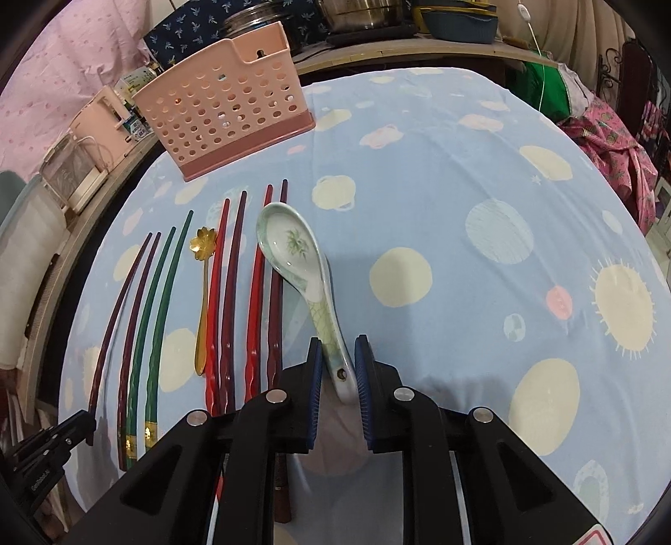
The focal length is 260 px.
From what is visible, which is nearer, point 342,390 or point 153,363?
point 342,390

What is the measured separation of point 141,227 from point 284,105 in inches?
9.16

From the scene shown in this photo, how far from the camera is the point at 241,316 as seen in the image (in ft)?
0.499

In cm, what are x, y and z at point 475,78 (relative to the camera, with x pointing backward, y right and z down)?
(-28.6, 23.1, -34.0)

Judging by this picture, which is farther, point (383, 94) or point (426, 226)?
point (383, 94)

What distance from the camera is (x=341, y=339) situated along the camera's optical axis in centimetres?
12.5

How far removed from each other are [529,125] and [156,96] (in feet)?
1.354

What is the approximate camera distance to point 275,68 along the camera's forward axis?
0.199 meters

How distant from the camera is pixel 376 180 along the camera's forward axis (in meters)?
0.181

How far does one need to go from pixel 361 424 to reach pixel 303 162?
8.37 inches

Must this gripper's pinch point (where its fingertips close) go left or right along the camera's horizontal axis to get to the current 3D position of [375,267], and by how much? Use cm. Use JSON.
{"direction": "right", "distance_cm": 2.0}

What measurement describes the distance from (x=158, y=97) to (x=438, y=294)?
33.3 centimetres

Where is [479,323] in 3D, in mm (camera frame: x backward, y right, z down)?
(-113, 70, 21)

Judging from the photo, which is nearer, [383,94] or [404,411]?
[404,411]

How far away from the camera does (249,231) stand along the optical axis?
189mm

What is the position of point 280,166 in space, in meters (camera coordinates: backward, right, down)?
(-0.227, -0.054, -0.110)

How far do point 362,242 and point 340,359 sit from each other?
2.80 inches

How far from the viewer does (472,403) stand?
9.6 centimetres

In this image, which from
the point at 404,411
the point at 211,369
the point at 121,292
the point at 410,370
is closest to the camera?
the point at 404,411

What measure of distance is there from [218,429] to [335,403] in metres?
0.060

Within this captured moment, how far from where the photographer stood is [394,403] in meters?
0.074

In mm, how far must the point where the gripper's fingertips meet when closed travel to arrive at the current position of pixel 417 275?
58

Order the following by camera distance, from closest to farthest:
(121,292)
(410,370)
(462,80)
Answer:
(410,370) → (121,292) → (462,80)

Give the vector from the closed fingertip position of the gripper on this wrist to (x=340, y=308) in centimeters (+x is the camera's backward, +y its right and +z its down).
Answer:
(-0.9, 0.1, -2.2)

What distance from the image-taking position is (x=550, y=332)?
0.098 metres

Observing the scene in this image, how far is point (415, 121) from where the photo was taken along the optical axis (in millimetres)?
220

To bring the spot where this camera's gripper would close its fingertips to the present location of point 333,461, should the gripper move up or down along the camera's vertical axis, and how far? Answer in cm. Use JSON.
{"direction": "down", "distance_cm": 4.6}
